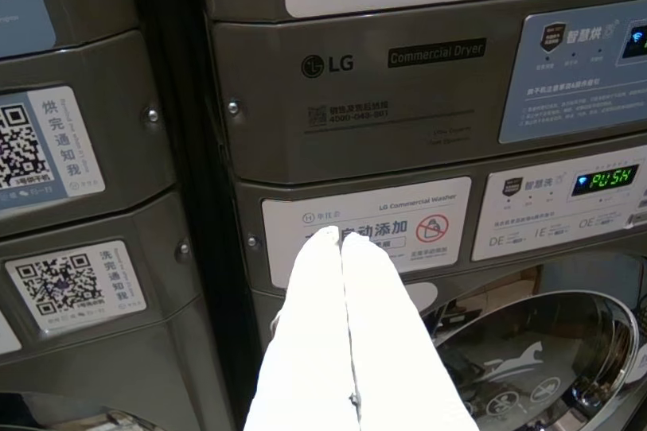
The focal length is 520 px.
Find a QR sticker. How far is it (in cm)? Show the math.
Location: (78, 285)
Edge pixels: (24, 297), (135, 275)
Apparent size = sqrt((135 - 24)**2 + (297 - 275)**2) = 113 px
Physical size ~ 9.7 cm
Distance from the camera = focal length * physical size / apparent size = 520 * 9.7 / 113 = 44.6 cm
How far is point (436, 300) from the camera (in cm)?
57.4
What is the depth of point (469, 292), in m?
0.592
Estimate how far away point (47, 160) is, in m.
0.386
